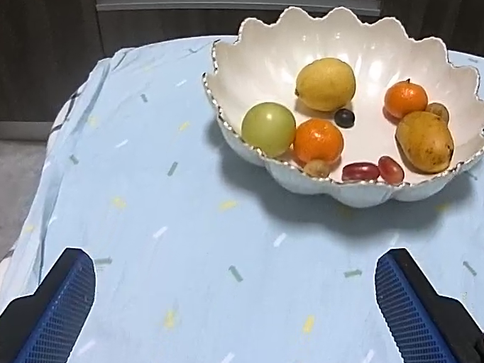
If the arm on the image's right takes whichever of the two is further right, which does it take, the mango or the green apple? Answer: the mango
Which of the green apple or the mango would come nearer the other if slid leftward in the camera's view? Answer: the mango
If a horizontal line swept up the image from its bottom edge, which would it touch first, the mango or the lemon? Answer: the mango
